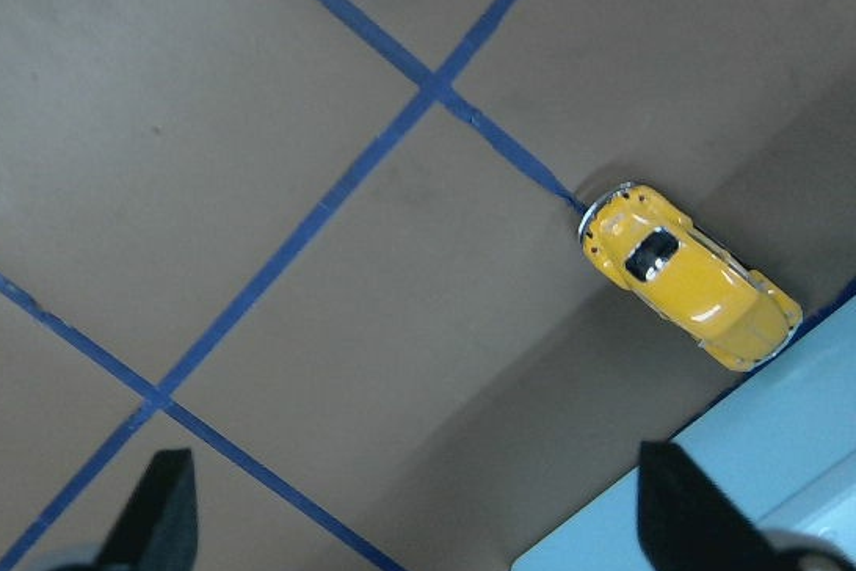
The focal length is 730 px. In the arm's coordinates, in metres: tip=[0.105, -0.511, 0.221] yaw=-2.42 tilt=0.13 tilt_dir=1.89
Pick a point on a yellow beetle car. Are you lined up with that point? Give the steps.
Yellow beetle car: pixel (638, 239)
Where the gripper would land: (402, 210)
Offset right in the picture ≈ 0.113 m
Offset up in the picture ≈ -0.008 m
Picture right, in the arm's axes = (cos(yaw), sin(yaw)) = (cos(-2.42), sin(-2.42)) = (-0.751, -0.661)
Picture up, in the arm's axes = (-sin(yaw), cos(yaw)) = (0.661, -0.751)
Move = offset right * picture right + offset up * picture up = 0.113 * (-0.751, -0.661) + (-0.008) * (0.661, -0.751) = (-0.090, -0.069) m
Goal = tip + move = (0.105, -0.511) + (-0.090, -0.069) = (0.015, -0.580) m
Distance to move = sqrt((-0.090)^2 + (-0.069)^2) = 0.113 m
Lined up (within 0.02 m)? 0.113 >= 0.02, so no
